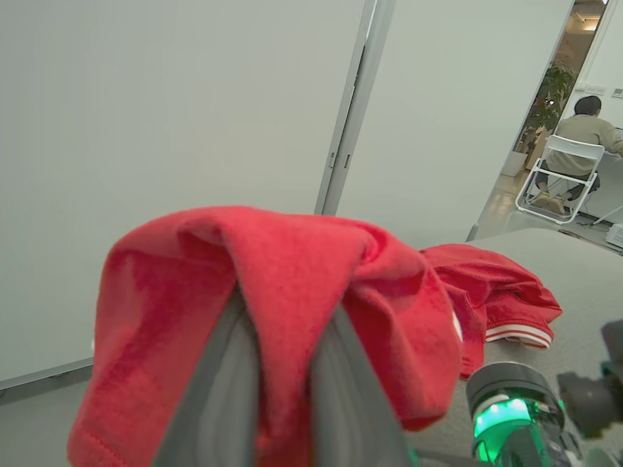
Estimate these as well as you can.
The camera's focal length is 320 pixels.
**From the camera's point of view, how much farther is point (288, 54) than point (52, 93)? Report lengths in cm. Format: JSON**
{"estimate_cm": 20.2}

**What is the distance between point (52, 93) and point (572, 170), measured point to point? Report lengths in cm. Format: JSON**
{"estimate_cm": 382.4}

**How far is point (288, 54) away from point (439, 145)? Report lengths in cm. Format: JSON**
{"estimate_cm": 64.5}

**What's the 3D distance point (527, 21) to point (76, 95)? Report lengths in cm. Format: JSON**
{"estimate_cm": 129.9}

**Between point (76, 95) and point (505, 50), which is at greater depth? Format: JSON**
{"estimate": "point (505, 50)"}

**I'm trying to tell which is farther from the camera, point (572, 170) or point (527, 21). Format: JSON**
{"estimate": "point (572, 170)"}

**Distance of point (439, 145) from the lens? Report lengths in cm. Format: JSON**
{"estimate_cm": 103.1}

